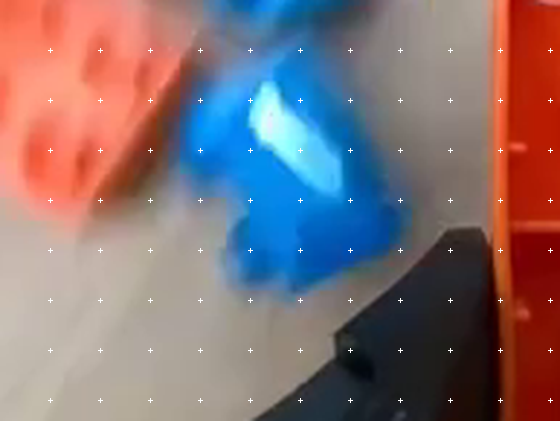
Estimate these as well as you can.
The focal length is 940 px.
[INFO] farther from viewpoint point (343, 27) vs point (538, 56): point (343, 27)
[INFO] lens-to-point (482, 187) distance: 16 cm
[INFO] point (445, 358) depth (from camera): 7 cm
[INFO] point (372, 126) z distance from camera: 17 cm
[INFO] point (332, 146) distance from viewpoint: 14 cm
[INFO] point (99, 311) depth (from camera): 17 cm
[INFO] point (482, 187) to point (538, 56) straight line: 7 cm
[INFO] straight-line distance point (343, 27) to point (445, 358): 10 cm
